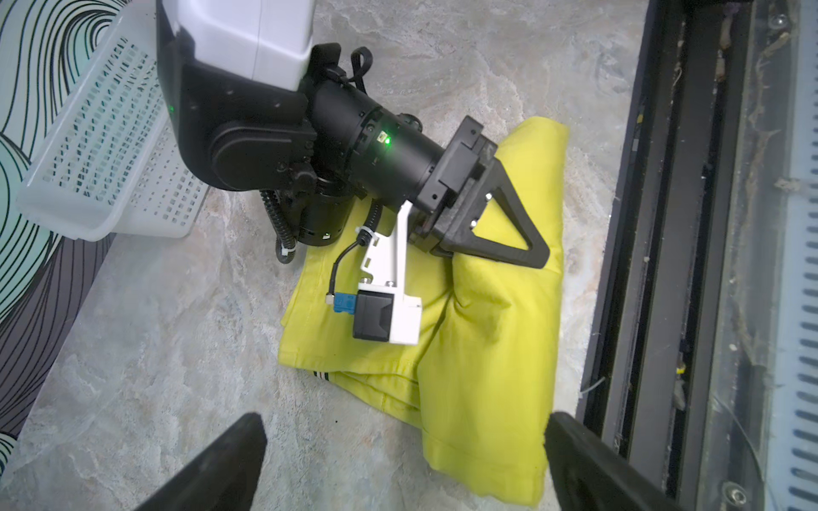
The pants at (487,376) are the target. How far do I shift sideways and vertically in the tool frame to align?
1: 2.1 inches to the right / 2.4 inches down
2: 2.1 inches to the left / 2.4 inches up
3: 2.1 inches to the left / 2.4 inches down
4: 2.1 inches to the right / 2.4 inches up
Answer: 1
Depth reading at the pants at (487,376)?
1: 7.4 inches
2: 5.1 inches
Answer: 1
